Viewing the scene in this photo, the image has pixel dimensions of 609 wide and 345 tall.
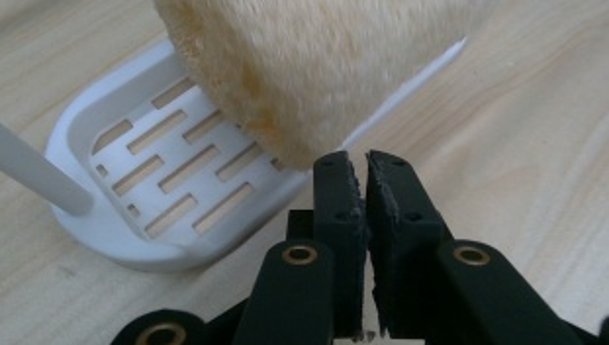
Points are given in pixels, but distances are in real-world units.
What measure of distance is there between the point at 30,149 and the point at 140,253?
0.04m

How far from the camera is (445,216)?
0.452 feet

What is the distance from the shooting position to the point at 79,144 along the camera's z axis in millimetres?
136

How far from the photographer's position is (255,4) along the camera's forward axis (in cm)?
9.6

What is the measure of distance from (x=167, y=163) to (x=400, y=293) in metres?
0.09

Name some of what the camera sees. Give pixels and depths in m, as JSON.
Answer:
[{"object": "sponge", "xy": [327, 34], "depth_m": 0.101}, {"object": "white slotted tray", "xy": [106, 224], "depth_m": 0.119}]

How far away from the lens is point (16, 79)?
0.15 m

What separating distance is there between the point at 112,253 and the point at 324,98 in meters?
0.07

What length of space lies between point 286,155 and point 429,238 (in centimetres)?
6.3

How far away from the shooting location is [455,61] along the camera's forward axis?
16.1cm

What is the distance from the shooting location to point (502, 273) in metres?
0.07

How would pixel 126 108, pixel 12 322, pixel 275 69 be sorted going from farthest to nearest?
pixel 126 108
pixel 12 322
pixel 275 69

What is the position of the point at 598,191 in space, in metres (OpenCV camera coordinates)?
(0.102, 0.006, 0.142)

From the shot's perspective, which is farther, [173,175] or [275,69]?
[173,175]

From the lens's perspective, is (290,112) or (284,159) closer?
(290,112)

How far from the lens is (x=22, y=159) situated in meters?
0.09

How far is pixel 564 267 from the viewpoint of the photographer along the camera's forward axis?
0.13 meters

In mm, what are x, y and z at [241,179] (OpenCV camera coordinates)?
(-20, 2, 140)
